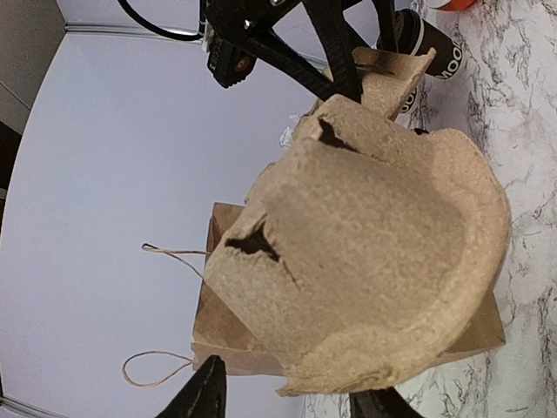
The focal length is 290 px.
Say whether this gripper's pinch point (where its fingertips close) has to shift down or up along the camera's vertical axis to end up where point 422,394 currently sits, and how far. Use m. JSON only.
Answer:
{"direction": "down", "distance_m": 0.201}

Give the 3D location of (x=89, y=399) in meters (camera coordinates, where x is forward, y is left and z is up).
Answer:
(0.597, 0.556, -0.527)

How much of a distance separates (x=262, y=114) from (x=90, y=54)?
0.605 m

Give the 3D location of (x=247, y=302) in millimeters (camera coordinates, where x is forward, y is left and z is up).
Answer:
(86, 11, -26)

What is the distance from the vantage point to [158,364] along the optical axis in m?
0.668

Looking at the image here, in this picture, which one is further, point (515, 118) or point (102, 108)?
point (102, 108)

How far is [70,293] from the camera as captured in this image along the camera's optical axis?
2.060 ft

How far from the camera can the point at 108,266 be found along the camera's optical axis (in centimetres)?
66.6

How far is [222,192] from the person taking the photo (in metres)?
0.760

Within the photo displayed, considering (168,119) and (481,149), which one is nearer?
(481,149)

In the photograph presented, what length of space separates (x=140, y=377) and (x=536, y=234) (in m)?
0.883

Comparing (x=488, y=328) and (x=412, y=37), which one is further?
(x=412, y=37)

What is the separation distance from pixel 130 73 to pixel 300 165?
2.972 ft

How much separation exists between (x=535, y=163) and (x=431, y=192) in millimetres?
291

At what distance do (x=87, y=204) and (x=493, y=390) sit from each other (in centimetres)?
90.3

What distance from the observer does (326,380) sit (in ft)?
0.236

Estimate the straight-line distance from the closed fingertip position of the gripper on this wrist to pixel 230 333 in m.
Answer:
0.096

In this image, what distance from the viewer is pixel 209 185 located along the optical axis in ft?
2.473

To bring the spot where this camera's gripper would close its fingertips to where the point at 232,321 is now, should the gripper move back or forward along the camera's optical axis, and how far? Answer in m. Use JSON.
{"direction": "forward", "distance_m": 0.092}

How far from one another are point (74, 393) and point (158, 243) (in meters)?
0.534

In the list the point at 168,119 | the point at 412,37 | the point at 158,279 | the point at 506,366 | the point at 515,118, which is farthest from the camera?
the point at 168,119

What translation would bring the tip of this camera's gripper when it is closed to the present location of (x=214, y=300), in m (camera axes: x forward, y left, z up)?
(0.097, 0.048, -0.005)

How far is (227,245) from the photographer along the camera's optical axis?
0.284 feet

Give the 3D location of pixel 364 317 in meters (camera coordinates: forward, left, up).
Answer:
(0.065, -0.019, -0.024)

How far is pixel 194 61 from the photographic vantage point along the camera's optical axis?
777mm

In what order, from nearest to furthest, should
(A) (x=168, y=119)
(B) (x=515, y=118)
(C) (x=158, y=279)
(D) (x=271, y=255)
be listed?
(D) (x=271, y=255) → (B) (x=515, y=118) → (C) (x=158, y=279) → (A) (x=168, y=119)

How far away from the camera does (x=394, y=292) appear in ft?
0.187
